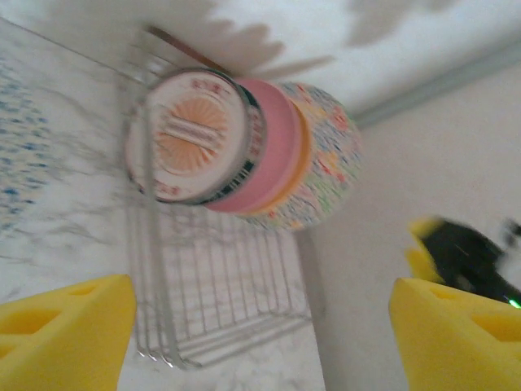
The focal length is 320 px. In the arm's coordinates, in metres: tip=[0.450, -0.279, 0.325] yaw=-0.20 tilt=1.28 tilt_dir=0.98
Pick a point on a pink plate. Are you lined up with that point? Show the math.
Pink plate: at (273, 173)
Spot straight below the gripper: left of the image
Error right in the image ≈ 0.193 m
Error up in the image ≈ 0.220 m
Image right, in the arm's axes = (cos(yaw), sin(yaw)) = (cos(-0.20), sin(-0.20)) = (0.980, -0.199)
Image up, in the arm's axes = (-sin(yaw), cos(yaw)) = (0.199, 0.980)
Move = error right · image right + error up · image up = 0.193 · (0.980, -0.199) + 0.220 · (0.199, 0.980) = (0.233, 0.177) m
Target = tip + move = (0.450, -0.279) + (0.233, 0.177) = (0.683, -0.102) m
Distance to move = √(0.233² + 0.177²) = 0.293 m
Lined up (within 0.02 m)? 0.293 ≥ 0.02, so no
